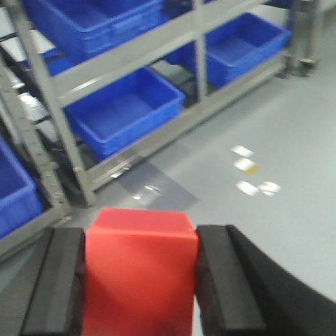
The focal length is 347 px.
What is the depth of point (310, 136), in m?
1.47
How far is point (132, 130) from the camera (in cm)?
135.2
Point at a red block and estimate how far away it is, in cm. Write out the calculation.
Pixel: (139, 268)
Endpoints: (85, 271), (195, 274)
Span in the image = √((195 - 85)² + (274 - 271)²) = 110 px
True span ≈ 3.5 cm
Distance from the camera = focal length · true span / span in the image = 347 · 3.5 / 110 = 11.0 cm
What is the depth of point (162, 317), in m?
0.11
